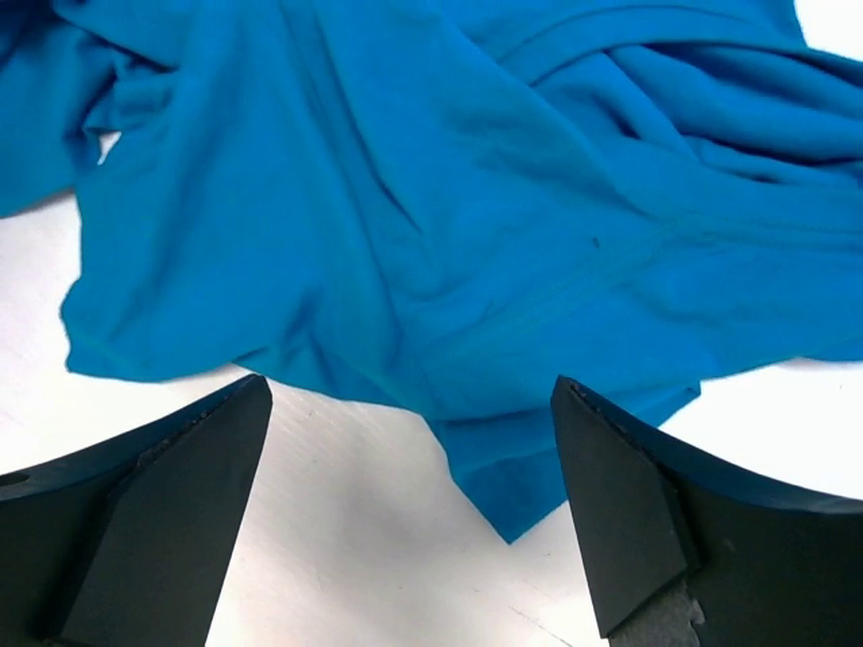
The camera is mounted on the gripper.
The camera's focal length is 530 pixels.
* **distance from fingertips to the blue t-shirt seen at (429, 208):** 3.5 in
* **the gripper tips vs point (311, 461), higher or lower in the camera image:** higher
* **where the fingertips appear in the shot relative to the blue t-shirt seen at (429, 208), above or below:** below
